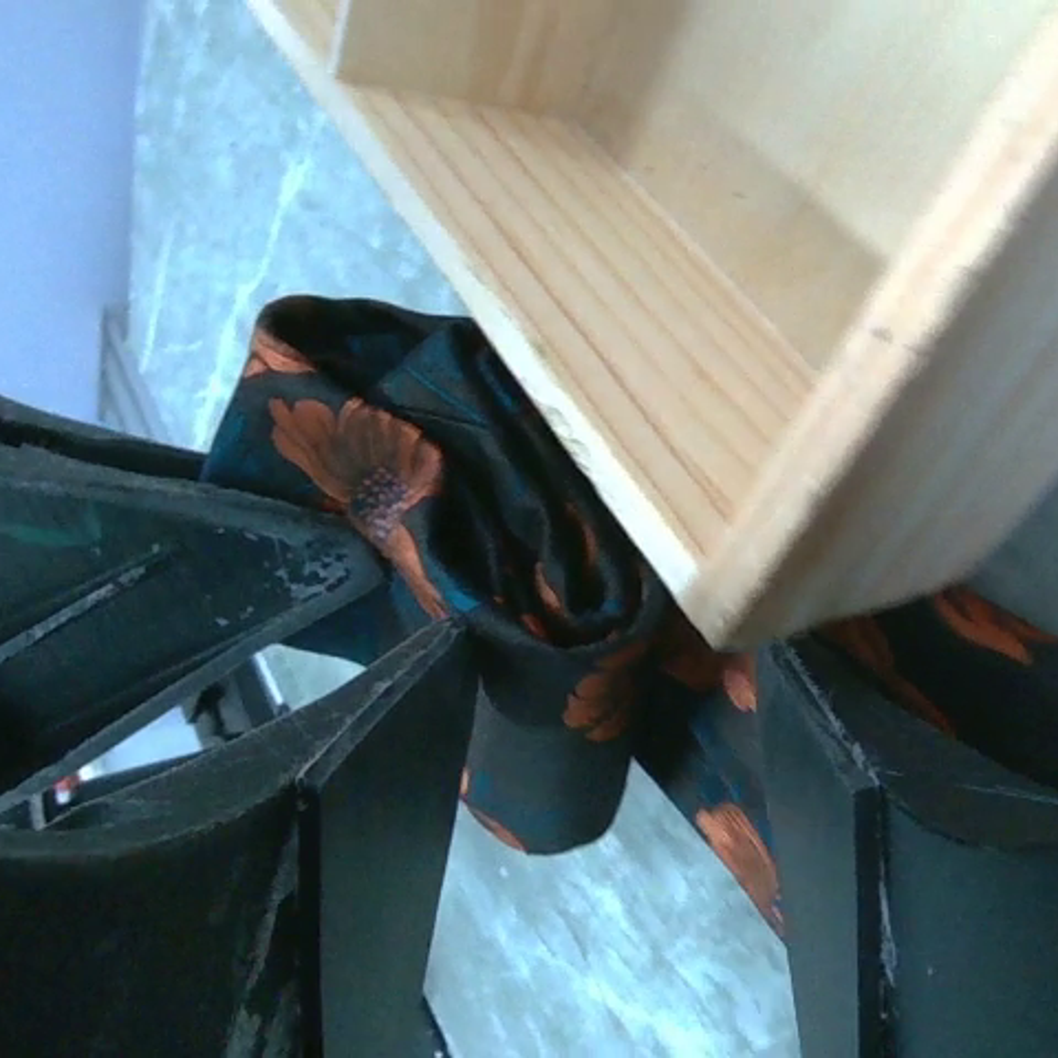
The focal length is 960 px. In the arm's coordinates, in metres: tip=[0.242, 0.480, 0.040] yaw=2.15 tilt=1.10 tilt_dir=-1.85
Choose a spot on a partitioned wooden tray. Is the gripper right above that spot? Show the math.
Partitioned wooden tray: pixel (832, 232)
Going straight down, the gripper lands at: (615, 644)
Gap right in the picture ≈ 0.024 m
Gap up in the picture ≈ 0.061 m
Picture right, in the arm's axes = (cos(yaw), sin(yaw)) = (cos(2.15), sin(2.15)) = (-0.547, 0.837)
Picture up, in the arm's axes = (-sin(yaw), cos(yaw)) = (-0.837, -0.547)
Move = gap right × picture right + gap up × picture up = 0.024 × (-0.547, 0.837) + 0.061 × (-0.837, -0.547) = (-0.064, -0.013) m
Goal = tip + move = (0.242, 0.480) + (-0.064, -0.013) = (0.178, 0.467) m
Distance to move = √((-0.064)² + (-0.013)²) = 0.065 m
Lined up (within 0.02 m)? 0.065 ≥ 0.02, so no
